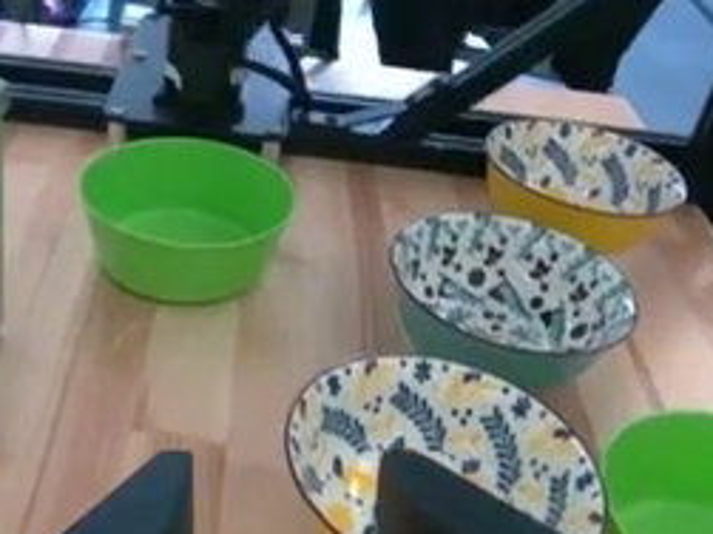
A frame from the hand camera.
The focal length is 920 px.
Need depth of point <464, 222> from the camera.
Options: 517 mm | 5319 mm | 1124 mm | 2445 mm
517 mm
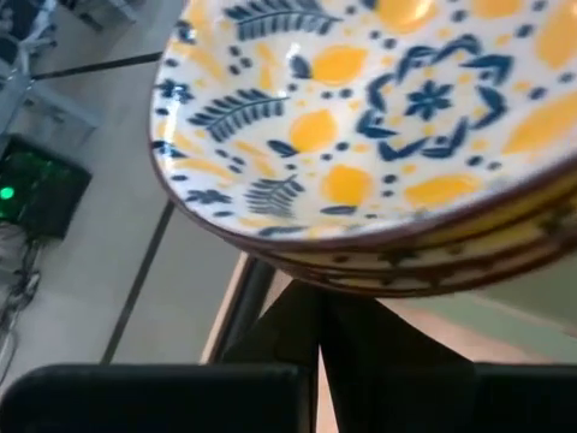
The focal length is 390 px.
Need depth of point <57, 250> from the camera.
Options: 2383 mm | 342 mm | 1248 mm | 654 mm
2383 mm
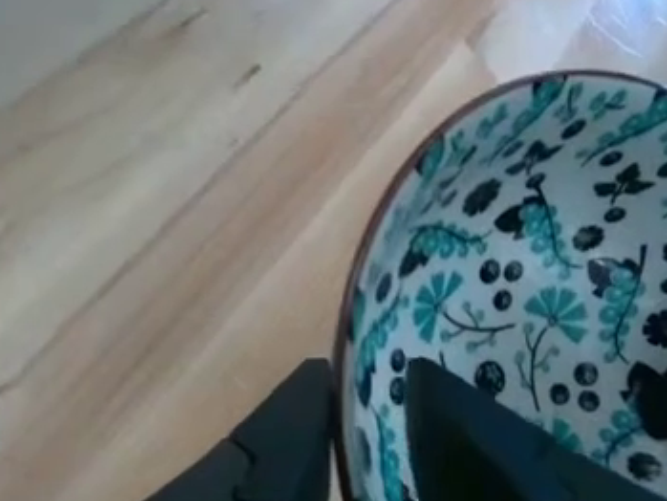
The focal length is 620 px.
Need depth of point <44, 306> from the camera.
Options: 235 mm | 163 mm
163 mm
